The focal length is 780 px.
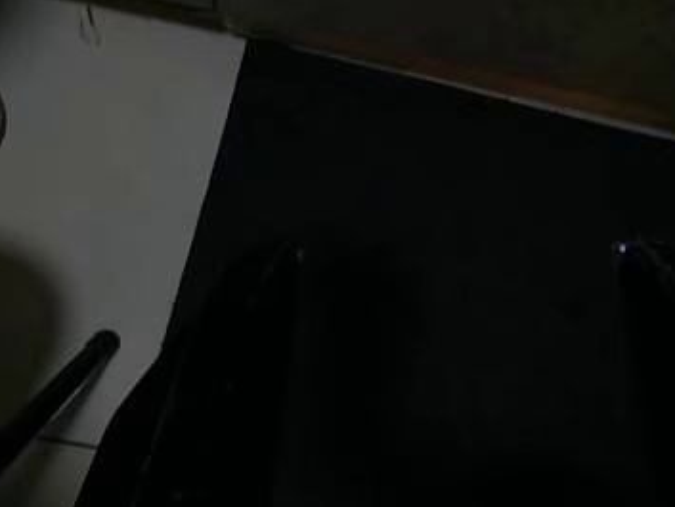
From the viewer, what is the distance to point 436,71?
78.2cm

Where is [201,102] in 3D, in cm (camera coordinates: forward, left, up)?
(80.0, 13.9, 15.6)

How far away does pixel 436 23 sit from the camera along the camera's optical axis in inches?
27.04

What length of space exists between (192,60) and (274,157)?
16.5 centimetres

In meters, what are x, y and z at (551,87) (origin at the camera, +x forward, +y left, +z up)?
(0.757, -0.215, 0.168)

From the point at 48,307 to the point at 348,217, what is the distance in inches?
11.41

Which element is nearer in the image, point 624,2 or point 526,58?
point 624,2

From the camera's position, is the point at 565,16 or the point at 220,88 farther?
the point at 220,88

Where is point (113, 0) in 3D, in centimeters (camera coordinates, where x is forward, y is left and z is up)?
(86.5, 25.0, 28.3)

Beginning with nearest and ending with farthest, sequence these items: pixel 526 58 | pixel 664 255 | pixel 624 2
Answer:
pixel 664 255
pixel 624 2
pixel 526 58

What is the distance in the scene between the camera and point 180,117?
0.79 m

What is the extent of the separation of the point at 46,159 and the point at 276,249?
732mm

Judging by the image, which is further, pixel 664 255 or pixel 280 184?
pixel 280 184

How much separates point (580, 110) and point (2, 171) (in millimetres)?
586

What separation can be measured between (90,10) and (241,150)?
0.906ft

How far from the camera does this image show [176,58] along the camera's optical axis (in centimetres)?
81.4

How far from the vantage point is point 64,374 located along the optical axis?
0.67m

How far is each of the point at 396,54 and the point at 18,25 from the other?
402mm

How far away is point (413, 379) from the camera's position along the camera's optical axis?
0.72m

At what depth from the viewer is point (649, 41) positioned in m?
0.62

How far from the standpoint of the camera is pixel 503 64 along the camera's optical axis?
73.4cm

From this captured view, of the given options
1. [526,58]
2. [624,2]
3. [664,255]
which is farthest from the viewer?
[526,58]

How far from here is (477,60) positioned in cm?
73.8
